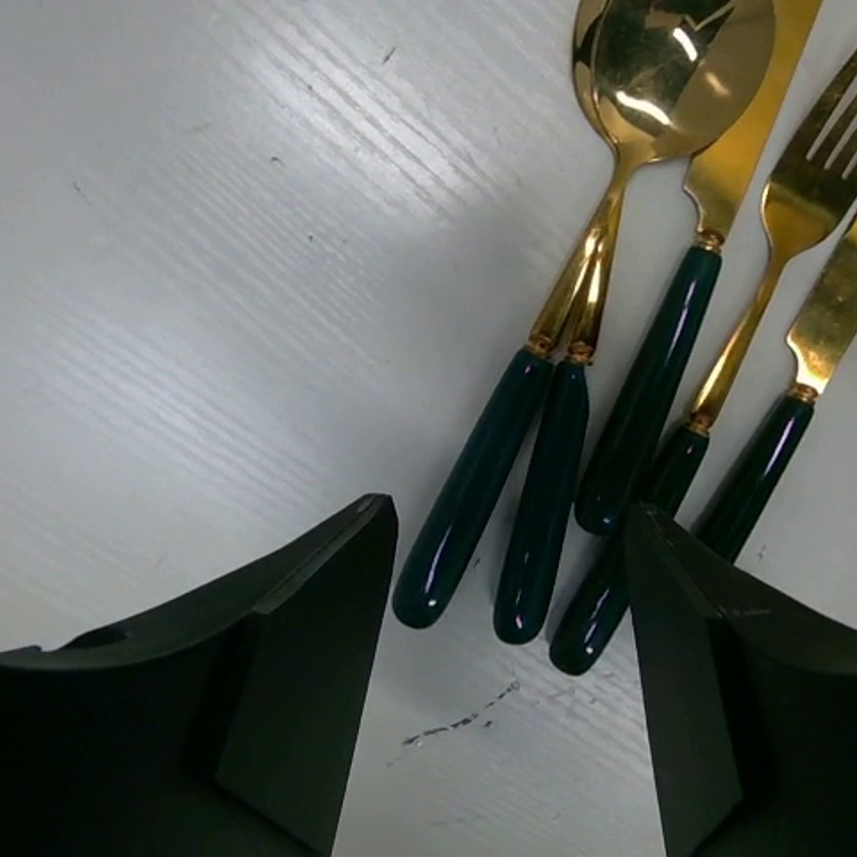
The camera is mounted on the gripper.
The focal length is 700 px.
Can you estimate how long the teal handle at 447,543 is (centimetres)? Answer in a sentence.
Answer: I'd guess 8.1 centimetres.
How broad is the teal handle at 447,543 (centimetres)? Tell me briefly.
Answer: Approximately 1.4 centimetres.
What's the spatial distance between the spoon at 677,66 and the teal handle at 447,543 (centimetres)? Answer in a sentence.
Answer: That's roughly 13.4 centimetres.
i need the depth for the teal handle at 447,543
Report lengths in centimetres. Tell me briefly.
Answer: 18.7 centimetres or so.
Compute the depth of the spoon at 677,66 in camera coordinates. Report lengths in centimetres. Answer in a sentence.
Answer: The spoon at 677,66 sits about 17.1 centimetres away.
